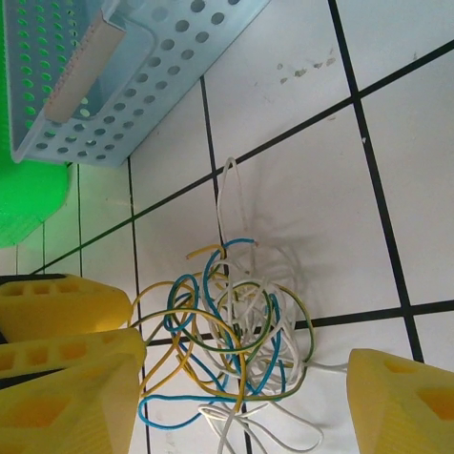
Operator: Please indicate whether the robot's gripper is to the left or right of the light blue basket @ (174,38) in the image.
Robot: Right
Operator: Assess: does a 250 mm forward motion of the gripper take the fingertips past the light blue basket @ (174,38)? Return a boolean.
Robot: True
